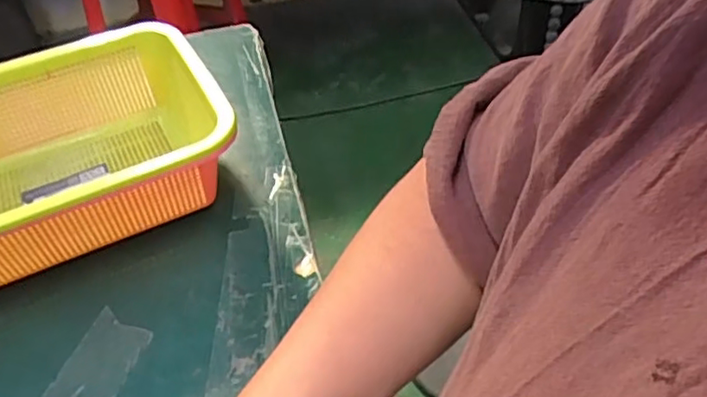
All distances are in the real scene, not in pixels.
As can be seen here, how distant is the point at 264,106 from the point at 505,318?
0.374 meters

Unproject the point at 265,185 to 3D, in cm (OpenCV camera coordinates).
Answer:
(-6.9, -1.0, 49.2)

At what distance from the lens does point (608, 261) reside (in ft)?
0.645

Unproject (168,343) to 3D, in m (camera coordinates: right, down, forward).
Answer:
(-0.117, 0.091, 0.391)

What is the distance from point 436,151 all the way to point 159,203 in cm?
21.2

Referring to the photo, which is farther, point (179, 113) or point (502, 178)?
point (179, 113)

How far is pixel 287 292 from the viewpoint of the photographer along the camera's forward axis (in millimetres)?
412

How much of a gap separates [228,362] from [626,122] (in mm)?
267

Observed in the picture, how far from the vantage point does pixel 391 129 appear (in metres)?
1.459

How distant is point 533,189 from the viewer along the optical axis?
247 mm

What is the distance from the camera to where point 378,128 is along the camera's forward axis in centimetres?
145.2

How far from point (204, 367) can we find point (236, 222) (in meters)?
0.120

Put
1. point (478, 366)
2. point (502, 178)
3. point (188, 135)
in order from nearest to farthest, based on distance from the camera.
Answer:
point (478, 366) < point (502, 178) < point (188, 135)

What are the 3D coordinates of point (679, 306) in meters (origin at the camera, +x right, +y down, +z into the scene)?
(0.088, 0.029, 0.175)

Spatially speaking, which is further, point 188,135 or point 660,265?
point 188,135

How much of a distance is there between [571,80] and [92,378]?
31.3cm

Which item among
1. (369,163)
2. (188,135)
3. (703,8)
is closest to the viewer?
(703,8)

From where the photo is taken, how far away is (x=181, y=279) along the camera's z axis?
1.388 ft

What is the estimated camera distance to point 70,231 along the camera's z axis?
424 millimetres

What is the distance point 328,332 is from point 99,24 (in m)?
1.596

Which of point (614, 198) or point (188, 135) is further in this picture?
point (188, 135)

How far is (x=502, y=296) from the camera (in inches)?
9.33

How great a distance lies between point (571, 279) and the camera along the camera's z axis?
0.679 ft
